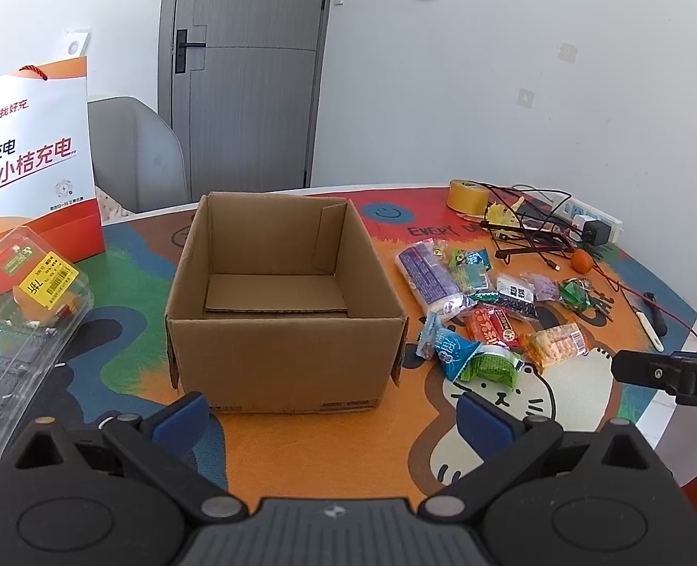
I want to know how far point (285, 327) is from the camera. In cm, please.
22.3 cm
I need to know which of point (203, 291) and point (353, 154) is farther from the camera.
point (353, 154)
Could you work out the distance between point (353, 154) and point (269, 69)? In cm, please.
66.8 cm
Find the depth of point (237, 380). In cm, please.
24.2 cm
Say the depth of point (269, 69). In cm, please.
175.4 cm
